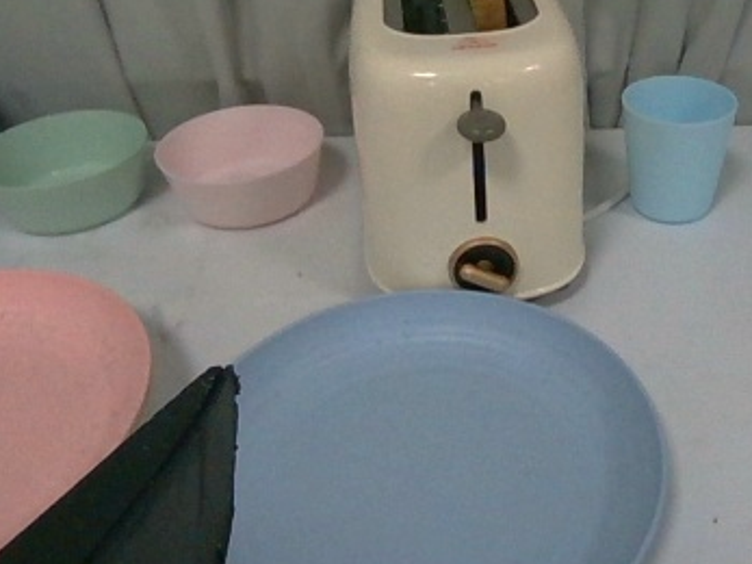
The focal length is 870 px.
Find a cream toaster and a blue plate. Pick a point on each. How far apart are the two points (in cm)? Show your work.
Cream toaster: at (467, 111), depth ≈ 44.8 cm
Blue plate: at (451, 471), depth ≈ 41.1 cm
Gap in the image plane ≈ 17.4 cm
Depth gap = 44.8 − 41.1 = 3.7 cm
Straight-line distance = √(gap in the image plane² + depth gap²) = √(17.4² + 3.7²) = 17.8 cm
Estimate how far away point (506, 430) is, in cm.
43.2
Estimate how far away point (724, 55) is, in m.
0.654
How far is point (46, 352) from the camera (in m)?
0.484
